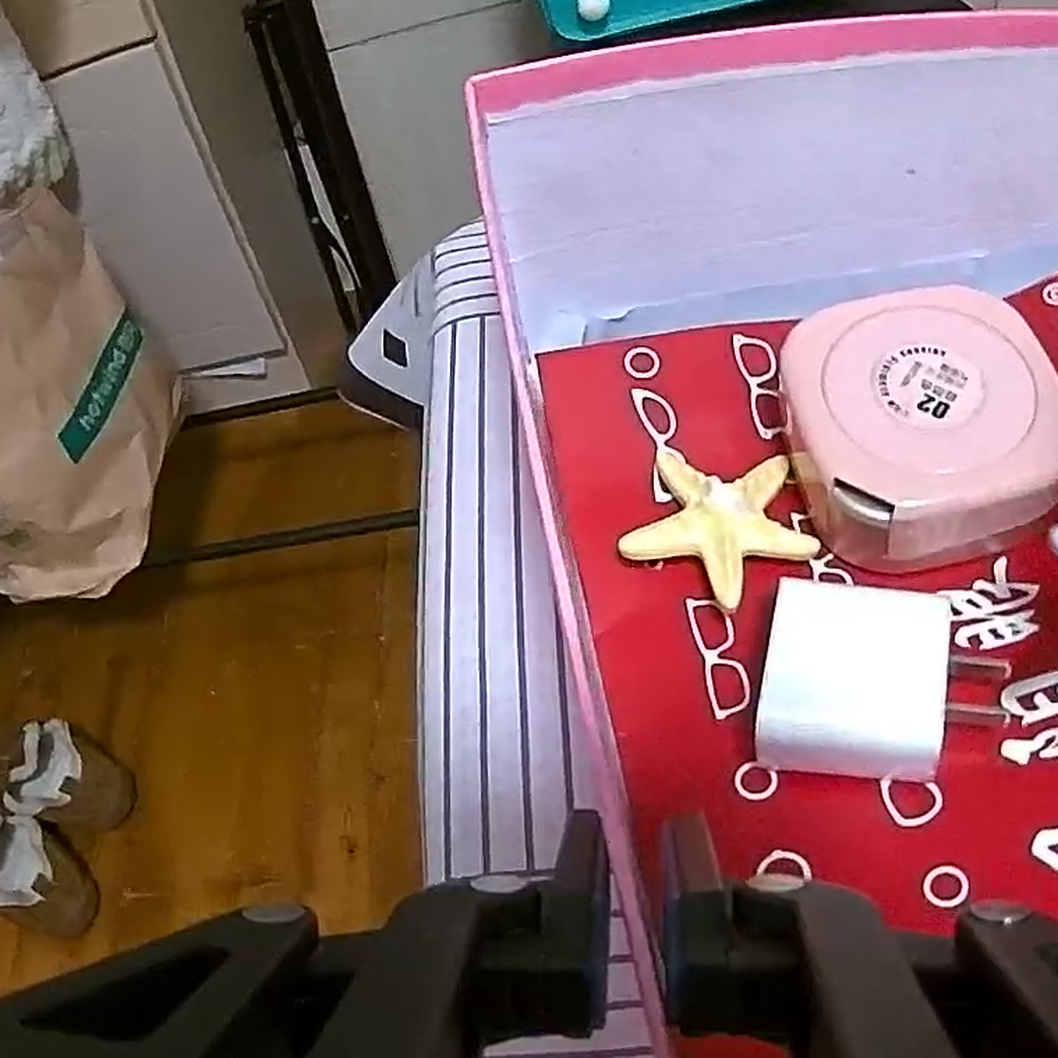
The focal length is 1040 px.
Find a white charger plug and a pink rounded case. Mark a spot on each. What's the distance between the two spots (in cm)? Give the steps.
White charger plug: at (852, 683), depth: about 22.2 cm
Pink rounded case: at (936, 418), depth: about 24.8 cm
Difference in the image plane: about 6.9 cm
Depth difference = 24.8 - 22.2 = 2.6 cm
Total distance = sqrt(difference in the image plane^2 + depth difference^2) = sqrt(6.9^2 + 2.6^2) = 7.4 cm
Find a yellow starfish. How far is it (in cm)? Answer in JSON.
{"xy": [726, 523], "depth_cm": 25.8}
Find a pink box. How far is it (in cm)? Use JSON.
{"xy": [810, 35], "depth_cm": 24.3}
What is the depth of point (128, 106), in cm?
92.6
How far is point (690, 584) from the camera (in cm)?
25.9
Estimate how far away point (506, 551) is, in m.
0.283
